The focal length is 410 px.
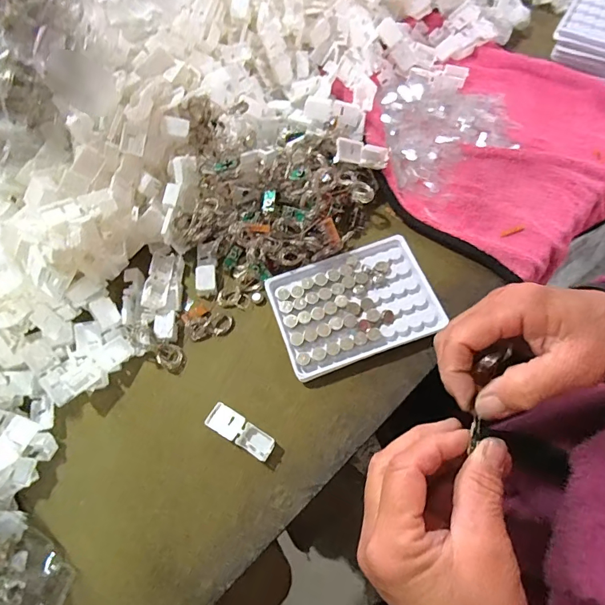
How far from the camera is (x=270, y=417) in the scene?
318 millimetres

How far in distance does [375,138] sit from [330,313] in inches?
7.38

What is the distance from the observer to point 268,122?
42.3cm

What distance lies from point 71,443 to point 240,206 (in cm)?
24.3

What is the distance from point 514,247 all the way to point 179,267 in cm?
29.9

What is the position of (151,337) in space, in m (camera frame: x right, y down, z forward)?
(-0.125, 0.029, 0.338)

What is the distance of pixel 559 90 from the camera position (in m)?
0.430

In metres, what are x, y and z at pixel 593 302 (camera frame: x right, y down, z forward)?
(0.176, 0.000, 0.245)

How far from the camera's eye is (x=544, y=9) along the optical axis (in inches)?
19.36

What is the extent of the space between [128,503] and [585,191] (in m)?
0.474

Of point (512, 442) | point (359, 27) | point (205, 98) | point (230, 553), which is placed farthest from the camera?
point (359, 27)

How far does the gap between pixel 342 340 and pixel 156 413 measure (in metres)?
0.160

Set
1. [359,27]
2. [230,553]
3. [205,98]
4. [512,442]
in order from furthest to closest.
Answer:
[359,27]
[205,98]
[512,442]
[230,553]

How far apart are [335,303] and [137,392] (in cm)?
18.0

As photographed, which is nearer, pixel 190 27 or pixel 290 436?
pixel 290 436

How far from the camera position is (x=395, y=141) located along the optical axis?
0.409 meters

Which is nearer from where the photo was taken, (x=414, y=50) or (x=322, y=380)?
(x=322, y=380)

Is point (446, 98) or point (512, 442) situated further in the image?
point (446, 98)

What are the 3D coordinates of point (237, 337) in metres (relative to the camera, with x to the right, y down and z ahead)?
(-0.056, 0.030, 0.347)

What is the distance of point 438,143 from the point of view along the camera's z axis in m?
0.414

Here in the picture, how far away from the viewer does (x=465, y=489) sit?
223mm

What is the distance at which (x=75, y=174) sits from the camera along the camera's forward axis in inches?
13.14

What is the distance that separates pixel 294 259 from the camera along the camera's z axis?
0.360 metres
